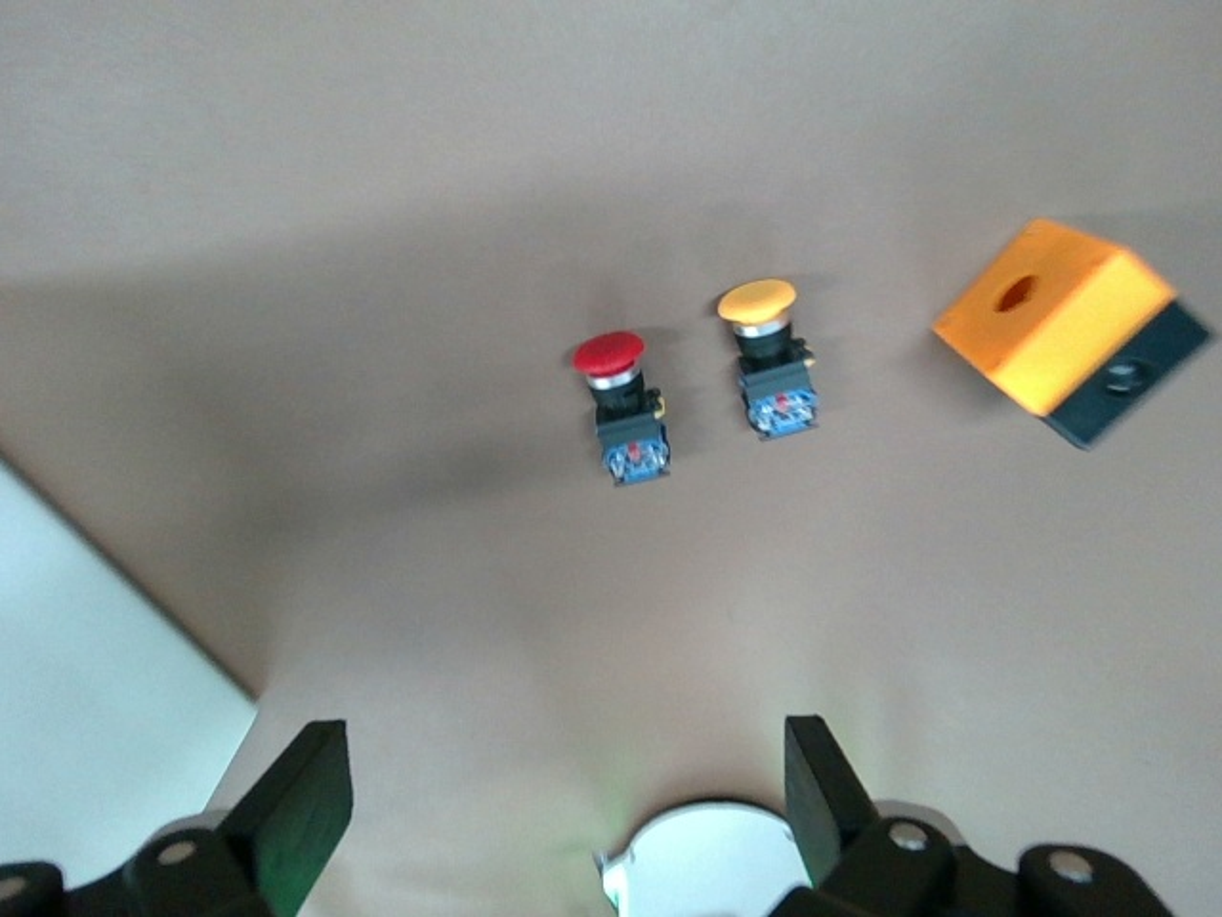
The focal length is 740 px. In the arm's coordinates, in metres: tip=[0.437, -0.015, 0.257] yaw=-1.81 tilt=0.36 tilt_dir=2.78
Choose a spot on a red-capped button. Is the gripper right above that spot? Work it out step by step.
Red-capped button: at (608, 354)
Spot straight below the gripper: (610, 366)
Error right in the picture ≈ -0.001 m
Error up in the picture ≈ 0.005 m
Picture right, in the arm's axes = (cos(yaw), sin(yaw)) = (cos(-1.81), sin(-1.81)) = (-0.237, -0.972)
Picture up, in the arm's axes = (-sin(yaw), cos(yaw)) = (0.972, -0.237)
Move = error right × picture right + error up × picture up = -0.001 × (-0.237, -0.972) + 0.005 × (0.972, -0.237) = (0.005, 0.000) m
Target = tip + move = (0.437, -0.015) + (0.005, 0.000) = (0.442, -0.015) m
Distance to move = √(0.005² + 0.000²) = 0.005 m
Lined up (within 0.02 m)? 0.005 < 0.02, so yes
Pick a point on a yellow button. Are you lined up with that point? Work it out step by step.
Yellow button: at (753, 304)
Spot straight below the gripper: (610, 366)
Error right in the picture ≈ 0.070 m
Error up in the picture ≈ 0.033 m
Picture right, in the arm's axes = (cos(yaw), sin(yaw)) = (cos(-1.81), sin(-1.81)) = (-0.237, -0.972)
Picture up, in the arm's axes = (-sin(yaw), cos(yaw)) = (0.972, -0.237)
Move = error right × picture right + error up × picture up = 0.070 × (-0.237, -0.972) + 0.033 × (0.972, -0.237) = (0.015, -0.076) m
Target = tip + move = (0.437, -0.015) + (0.015, -0.076) = (0.452, -0.091) m
Distance to move = √(0.015² + (-0.076)²) = 0.077 m
Lined up (within 0.02 m)? 0.077 ≥ 0.02, so no
